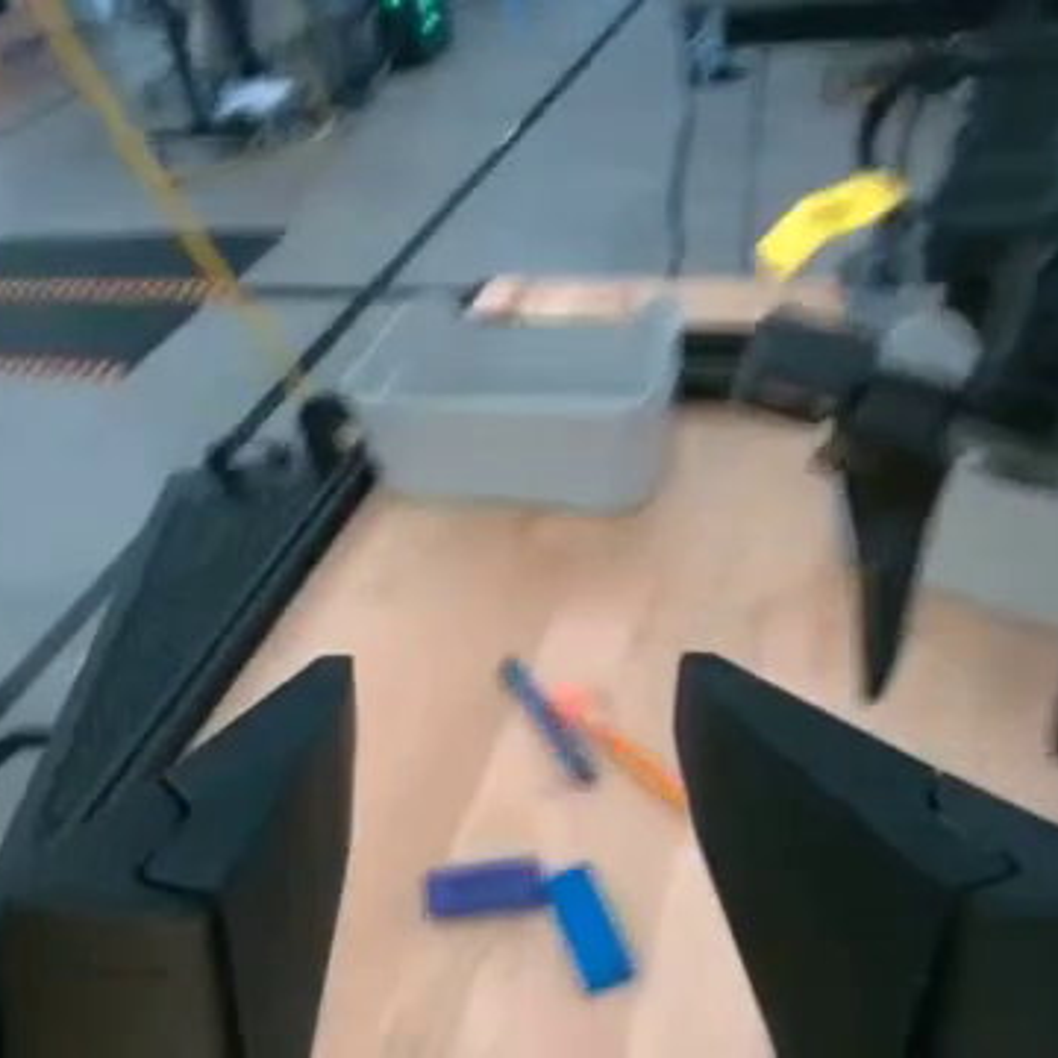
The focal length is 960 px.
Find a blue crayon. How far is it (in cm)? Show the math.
Position in the image: (598, 953)
Endpoints: (565, 871), (615, 987)
Span in the image = sqrt((615 - 565)**2 + (987 - 871)**2) = 126 px
True span ~ 4.8 cm
Distance from the camera = focal length * true span / span in the image = 960 * 4.8 / 126 = 36.6 cm
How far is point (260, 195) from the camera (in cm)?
370.7
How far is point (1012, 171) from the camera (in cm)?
26.7
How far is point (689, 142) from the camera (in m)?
3.239
